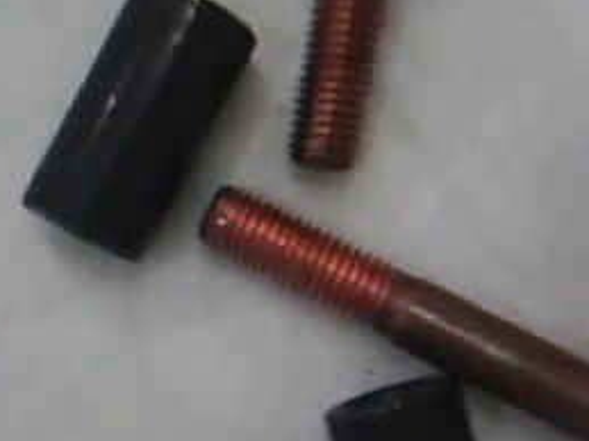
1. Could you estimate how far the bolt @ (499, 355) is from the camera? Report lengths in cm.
roughly 14.2 cm
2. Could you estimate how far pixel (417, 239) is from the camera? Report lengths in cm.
roughly 15.3 cm
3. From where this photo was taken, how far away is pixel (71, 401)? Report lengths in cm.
roughly 15.1 cm
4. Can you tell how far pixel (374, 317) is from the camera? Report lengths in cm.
roughly 14.4 cm
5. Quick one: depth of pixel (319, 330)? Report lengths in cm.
roughly 15.2 cm
